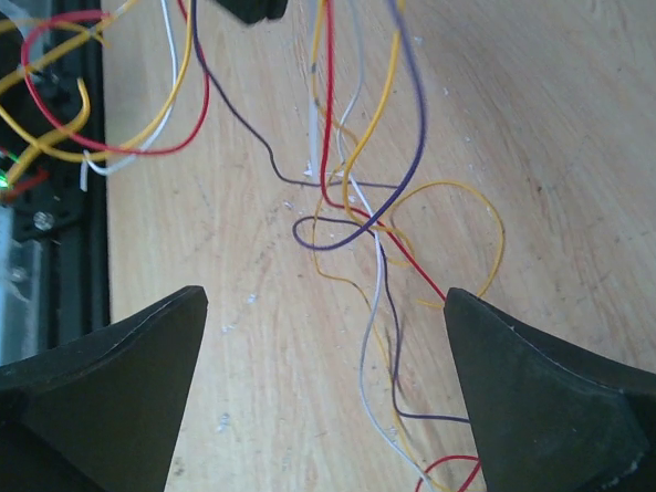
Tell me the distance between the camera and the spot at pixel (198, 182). Around 37.9 centimeters.
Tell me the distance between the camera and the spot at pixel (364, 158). Around 35.0 centimeters.
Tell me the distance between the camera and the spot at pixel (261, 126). Around 38.9 centimeters.
